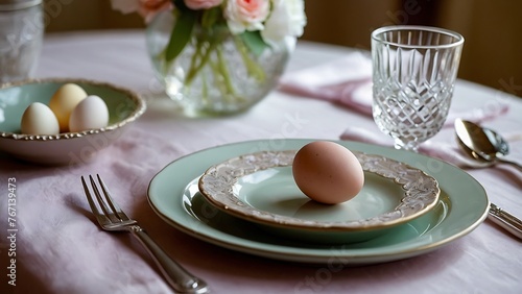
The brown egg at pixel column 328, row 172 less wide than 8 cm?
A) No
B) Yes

B

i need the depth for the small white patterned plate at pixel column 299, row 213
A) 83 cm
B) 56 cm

A

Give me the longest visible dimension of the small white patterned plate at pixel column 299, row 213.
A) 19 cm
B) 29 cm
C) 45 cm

A

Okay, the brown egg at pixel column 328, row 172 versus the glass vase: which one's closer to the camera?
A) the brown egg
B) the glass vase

A

